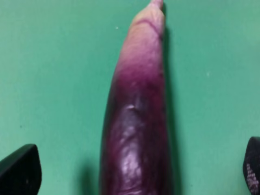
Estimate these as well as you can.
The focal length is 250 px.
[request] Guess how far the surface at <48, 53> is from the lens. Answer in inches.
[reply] 7.3 inches from the camera.
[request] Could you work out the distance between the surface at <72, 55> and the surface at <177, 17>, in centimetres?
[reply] 8.8 centimetres
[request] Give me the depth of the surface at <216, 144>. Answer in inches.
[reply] 6.6 inches, roughly.
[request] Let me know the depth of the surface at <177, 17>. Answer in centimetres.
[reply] Its depth is about 19.9 centimetres.
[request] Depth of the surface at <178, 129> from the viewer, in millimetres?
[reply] Around 171 millimetres.
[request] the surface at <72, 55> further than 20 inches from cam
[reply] nope
